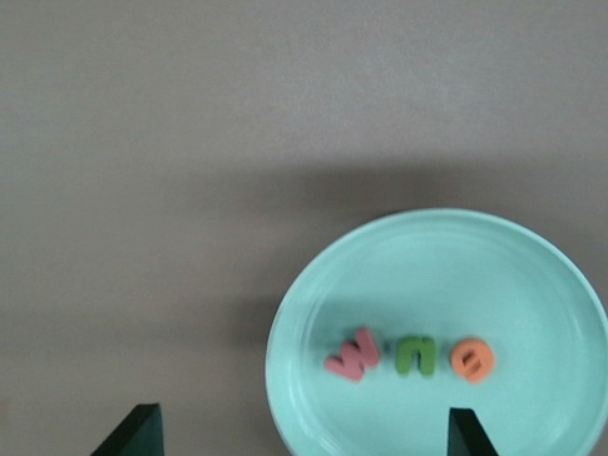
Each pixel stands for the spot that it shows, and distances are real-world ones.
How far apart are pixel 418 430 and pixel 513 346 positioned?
0.263 feet

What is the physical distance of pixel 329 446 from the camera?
30.0cm

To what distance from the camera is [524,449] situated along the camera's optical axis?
0.922ft

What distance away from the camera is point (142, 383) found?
0.330 meters

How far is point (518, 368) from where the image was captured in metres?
0.279

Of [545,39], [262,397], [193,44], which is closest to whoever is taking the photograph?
[545,39]

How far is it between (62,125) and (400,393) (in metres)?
0.265

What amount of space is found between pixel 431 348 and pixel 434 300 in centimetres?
2.9

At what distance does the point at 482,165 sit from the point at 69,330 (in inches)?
11.15

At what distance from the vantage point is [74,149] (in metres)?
0.308

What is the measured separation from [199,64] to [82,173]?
10.1cm

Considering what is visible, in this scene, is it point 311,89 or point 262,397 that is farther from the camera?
point 262,397

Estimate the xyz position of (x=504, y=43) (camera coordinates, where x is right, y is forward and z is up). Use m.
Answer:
(0.109, 0.257, 0.100)

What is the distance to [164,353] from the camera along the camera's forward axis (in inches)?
12.72

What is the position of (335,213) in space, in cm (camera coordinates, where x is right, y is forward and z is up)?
(1.9, 28.8, 0.8)

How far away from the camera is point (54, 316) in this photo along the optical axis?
331 millimetres

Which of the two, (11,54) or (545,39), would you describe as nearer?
(545,39)

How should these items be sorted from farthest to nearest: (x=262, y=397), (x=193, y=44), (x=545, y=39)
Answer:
1. (x=262, y=397)
2. (x=193, y=44)
3. (x=545, y=39)

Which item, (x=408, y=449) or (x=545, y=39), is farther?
(x=408, y=449)

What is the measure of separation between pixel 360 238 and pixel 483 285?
0.258 ft

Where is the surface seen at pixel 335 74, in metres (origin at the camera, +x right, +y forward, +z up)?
(0.018, 0.274, 0.086)

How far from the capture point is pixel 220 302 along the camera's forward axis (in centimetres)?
31.0

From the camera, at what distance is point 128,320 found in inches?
12.72
